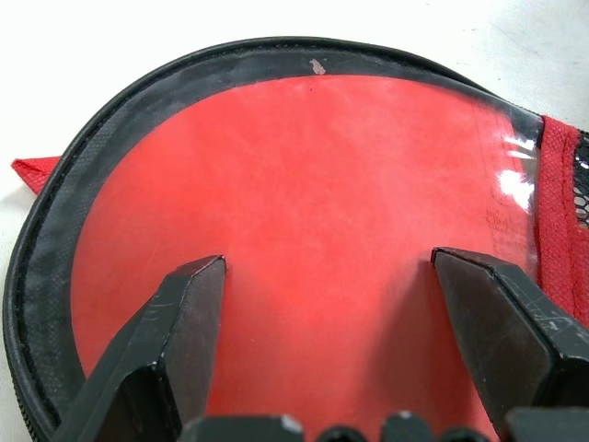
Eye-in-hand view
- I'm trying to figure out if the point at (63,405) or the point at (289,19) is closer to the camera. Which?
(A) the point at (289,19) (B) the point at (63,405)
- (B) the point at (63,405)
- Can you tell if the point at (193,319) is closer to the camera than the point at (409,106)?
(A) No (B) Yes
- (B) Yes
- Tell me how far into the scene the point at (429,379) sits, measured from the camera.
(A) 20.9 centimeters (B) 6.3 centimeters (C) 9.4 centimeters (D) 14.0 centimeters
- (C) 9.4 centimeters
- Can you tell how far the point at (50,313) is from the camera?
(A) 4.5 centimeters (B) 9.6 centimeters
- (B) 9.6 centimeters
- Find the distance between the point at (373,238) and the camera.
(A) 6.6 centimeters (B) 11.2 centimeters
- (B) 11.2 centimeters
